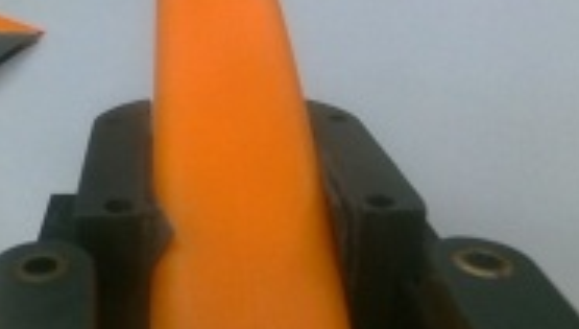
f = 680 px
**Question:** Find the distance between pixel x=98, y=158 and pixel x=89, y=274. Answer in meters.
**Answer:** 0.024 meters

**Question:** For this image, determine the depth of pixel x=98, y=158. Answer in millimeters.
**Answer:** 88 millimeters

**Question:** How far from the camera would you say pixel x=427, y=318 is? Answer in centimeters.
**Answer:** 7.3 centimeters

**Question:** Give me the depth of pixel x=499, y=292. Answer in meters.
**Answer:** 0.070 meters

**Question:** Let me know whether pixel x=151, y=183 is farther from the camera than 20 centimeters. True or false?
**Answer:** false

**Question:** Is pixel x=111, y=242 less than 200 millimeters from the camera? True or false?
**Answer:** true

